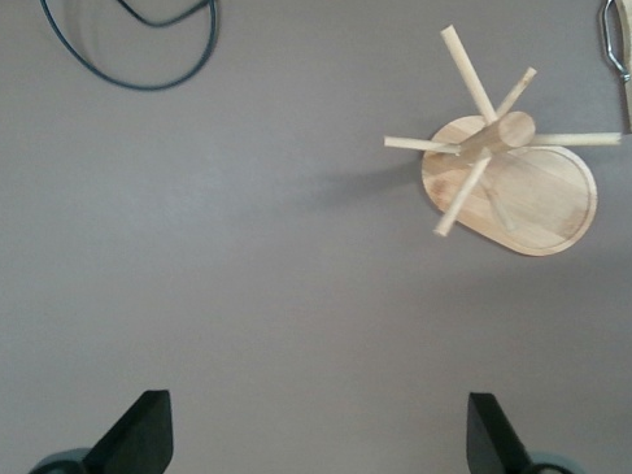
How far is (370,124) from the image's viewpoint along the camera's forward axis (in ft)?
2.04

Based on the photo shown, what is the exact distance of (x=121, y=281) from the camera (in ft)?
2.22

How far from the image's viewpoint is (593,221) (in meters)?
0.59

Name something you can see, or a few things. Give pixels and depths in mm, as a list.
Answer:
- wooden peg rack [509, 182]: 596 mm

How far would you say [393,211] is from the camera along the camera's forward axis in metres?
0.62

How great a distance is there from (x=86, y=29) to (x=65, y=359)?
1.416 ft

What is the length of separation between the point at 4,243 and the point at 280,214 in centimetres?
37.3

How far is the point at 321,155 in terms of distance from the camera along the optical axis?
631mm

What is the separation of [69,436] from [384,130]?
1.920 ft

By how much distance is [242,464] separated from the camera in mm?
675

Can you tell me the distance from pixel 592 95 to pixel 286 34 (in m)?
0.38

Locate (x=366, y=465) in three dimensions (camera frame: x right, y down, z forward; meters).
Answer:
(0.067, 0.298, 0.654)

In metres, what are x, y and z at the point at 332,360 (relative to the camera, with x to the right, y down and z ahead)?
(0.022, 0.158, 0.649)

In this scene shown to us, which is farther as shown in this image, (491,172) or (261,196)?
(261,196)

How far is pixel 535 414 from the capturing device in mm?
622

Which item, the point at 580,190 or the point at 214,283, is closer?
the point at 580,190

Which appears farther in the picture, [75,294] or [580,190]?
[75,294]

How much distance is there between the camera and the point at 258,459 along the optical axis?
0.67 m
